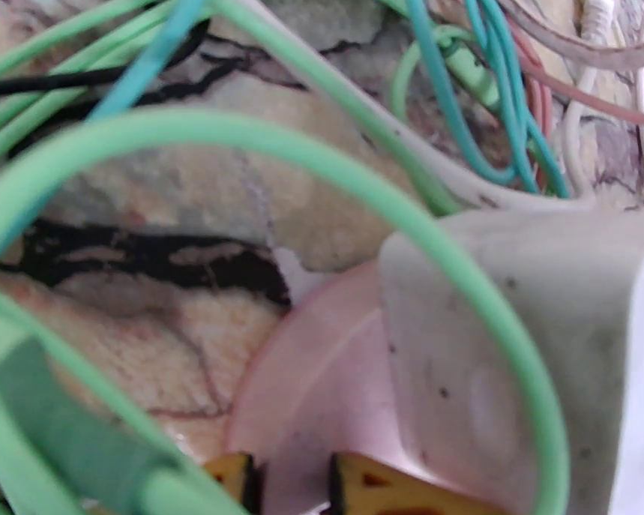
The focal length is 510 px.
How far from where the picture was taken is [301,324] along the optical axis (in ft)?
0.363

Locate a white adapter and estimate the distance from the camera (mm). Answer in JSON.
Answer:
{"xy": [554, 343], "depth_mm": 55}

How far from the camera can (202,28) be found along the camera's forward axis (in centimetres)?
9.9

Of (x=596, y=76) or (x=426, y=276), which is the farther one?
(x=596, y=76)

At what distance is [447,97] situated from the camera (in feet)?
0.408

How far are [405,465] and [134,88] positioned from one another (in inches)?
3.77

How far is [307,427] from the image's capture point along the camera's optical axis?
0.095 m

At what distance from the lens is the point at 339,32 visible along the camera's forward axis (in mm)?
117

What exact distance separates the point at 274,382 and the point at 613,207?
19.1cm

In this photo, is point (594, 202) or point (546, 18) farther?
point (594, 202)

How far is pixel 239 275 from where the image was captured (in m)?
0.111

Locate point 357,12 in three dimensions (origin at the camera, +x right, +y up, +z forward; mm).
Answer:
(10, 64, 120)

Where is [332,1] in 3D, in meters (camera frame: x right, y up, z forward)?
(0.003, 0.065, 0.115)

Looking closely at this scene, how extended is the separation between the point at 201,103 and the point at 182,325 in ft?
0.156

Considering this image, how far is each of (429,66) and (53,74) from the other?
91 mm

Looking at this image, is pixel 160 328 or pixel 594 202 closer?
pixel 160 328

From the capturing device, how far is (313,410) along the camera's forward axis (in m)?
0.096

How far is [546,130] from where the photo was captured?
0.539 feet

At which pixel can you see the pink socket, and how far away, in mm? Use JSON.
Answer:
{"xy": [322, 343], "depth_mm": 101}
